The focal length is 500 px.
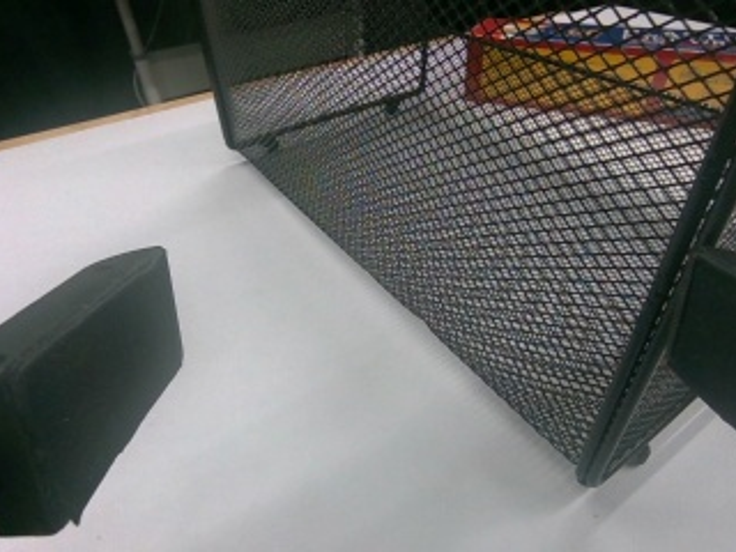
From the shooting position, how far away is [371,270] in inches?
9.71

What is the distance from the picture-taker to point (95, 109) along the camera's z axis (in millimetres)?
1597

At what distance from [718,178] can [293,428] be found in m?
0.154

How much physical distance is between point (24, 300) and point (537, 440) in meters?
0.247

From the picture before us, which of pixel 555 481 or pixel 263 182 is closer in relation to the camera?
pixel 555 481

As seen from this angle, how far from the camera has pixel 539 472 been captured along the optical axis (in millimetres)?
167

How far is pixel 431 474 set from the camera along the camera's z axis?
6.65 inches

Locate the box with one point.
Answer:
(615, 58)

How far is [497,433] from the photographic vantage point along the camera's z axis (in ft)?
0.589

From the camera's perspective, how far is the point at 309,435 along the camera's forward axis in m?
0.184

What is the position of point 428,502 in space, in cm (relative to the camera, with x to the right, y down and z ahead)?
(2.0, 7.4, 16.1)

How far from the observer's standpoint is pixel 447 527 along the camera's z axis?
15.5 centimetres

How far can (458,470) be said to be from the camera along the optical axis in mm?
169

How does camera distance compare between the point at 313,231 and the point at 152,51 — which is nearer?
the point at 313,231

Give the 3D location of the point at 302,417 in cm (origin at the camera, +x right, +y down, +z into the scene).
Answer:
(-2.5, 5.4, 19.0)

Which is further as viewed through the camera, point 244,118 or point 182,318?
point 244,118

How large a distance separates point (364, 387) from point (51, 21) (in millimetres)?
1667

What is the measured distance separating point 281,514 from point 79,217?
242 mm
